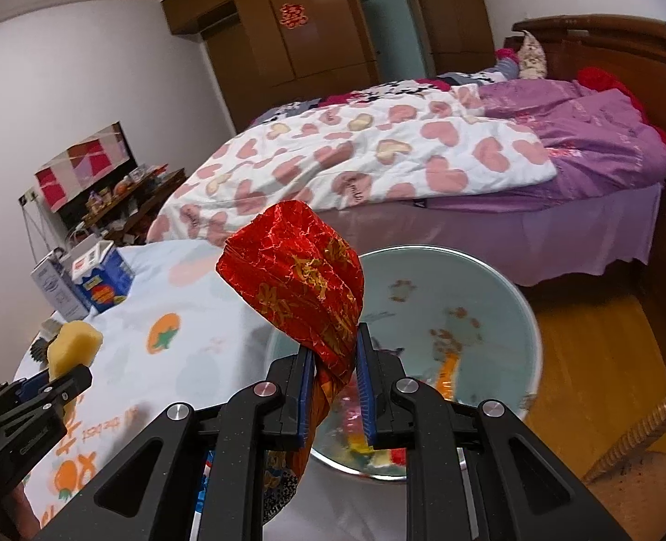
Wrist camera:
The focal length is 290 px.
The spot at pixel (552,401) appears at a camera distance of 21.9 inches.
The camera sees the spot at pixel (175,132) at a depth of 102.9 inches.
Between the spot at pixel (230,31) and the spot at pixel (504,152), the one lying at greater depth is the spot at pixel (230,31).
The spot at pixel (181,322) lies at roughly 10.4 inches from the camera.
The spot at pixel (181,322) and the spot at pixel (230,31) are 166.6 inches apart.
The segment joining the spot at pixel (175,132) and the spot at pixel (403,258) has a length of 132.3 inches.
The distance from the camera to the spot at pixel (520,257) comes out to 26.3 inches.
The distance from the camera to the spot at pixel (403,258) is 11.4 inches.
